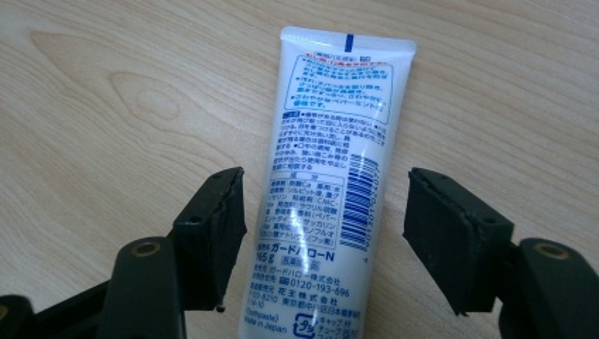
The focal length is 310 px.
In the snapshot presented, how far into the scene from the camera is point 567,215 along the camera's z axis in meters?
0.12

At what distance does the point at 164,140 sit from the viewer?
0.14 m

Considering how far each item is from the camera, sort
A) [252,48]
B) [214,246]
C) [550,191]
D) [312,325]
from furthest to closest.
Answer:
[252,48] → [550,191] → [312,325] → [214,246]

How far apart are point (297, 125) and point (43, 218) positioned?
0.12 metres

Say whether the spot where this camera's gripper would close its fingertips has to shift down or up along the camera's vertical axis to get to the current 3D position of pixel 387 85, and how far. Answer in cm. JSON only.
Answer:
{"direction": "up", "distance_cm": 4.2}

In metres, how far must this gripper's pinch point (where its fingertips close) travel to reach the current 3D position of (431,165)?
0.05

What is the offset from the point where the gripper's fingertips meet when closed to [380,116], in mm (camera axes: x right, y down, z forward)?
(22, -29, 4)

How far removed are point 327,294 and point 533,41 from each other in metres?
0.15

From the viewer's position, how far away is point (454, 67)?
141mm

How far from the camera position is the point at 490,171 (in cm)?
12.9

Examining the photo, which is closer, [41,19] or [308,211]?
[308,211]

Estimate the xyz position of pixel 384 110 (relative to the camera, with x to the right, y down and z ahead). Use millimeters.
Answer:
(33, -23, 118)

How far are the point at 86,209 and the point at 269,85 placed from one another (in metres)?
0.10

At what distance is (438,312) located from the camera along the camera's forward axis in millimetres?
117

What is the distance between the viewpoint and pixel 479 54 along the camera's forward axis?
0.14m

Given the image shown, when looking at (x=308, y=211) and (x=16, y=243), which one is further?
(x=16, y=243)

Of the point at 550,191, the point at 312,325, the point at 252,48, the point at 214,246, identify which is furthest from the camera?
the point at 252,48

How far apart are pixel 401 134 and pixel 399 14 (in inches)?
2.47

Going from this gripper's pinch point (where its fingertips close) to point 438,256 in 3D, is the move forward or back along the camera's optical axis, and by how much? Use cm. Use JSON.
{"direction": "back", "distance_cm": 3.2}

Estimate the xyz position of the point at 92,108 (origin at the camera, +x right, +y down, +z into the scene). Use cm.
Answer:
(-10.2, -3.1, 15.1)

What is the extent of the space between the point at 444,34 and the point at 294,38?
0.07 meters

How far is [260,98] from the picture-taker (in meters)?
0.14

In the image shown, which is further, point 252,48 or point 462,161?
point 252,48

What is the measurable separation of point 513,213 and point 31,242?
0.683ft

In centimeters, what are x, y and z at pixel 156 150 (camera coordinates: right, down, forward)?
(-6.6, -0.9, 14.3)

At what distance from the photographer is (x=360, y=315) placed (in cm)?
10.2

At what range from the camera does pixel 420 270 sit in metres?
0.12
